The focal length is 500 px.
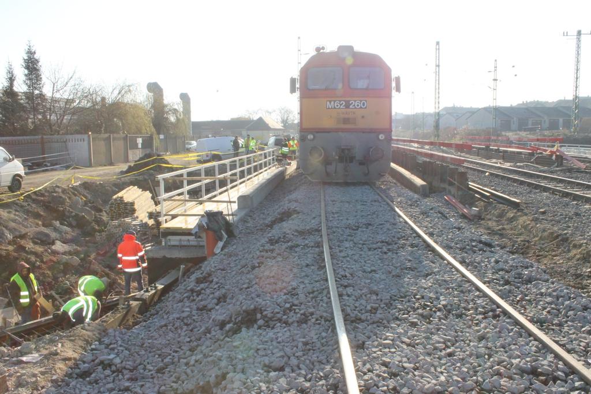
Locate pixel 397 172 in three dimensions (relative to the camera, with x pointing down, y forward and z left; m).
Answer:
(-0.86, 17.20, -3.52)

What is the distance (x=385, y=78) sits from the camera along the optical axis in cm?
1402

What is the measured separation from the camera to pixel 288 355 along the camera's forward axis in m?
4.36

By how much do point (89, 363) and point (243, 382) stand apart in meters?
1.99

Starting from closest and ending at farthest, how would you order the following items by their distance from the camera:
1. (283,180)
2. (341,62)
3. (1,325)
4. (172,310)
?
(172,310) → (1,325) → (341,62) → (283,180)

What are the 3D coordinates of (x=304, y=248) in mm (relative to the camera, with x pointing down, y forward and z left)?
(804, 7699, -138)

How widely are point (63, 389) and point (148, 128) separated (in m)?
40.8

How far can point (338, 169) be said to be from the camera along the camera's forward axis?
1453 cm

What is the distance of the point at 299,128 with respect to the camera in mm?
14508

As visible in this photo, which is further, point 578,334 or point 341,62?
point 341,62

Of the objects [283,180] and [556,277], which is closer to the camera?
[556,277]

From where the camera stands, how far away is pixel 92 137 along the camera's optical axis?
99.0 ft

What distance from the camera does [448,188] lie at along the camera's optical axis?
14.2 metres

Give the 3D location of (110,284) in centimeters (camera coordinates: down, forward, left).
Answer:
(217, 1229, 457)

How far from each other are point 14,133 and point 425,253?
3434cm

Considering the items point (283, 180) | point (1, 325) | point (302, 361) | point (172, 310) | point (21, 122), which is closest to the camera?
point (302, 361)

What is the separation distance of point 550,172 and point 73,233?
17.2m

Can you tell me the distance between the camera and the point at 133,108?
41.1m

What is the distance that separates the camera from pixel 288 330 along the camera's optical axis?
191 inches

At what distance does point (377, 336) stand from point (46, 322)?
5.49 metres

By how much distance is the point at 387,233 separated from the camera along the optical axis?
850 centimetres

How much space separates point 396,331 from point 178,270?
586 centimetres

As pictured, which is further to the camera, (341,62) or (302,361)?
(341,62)
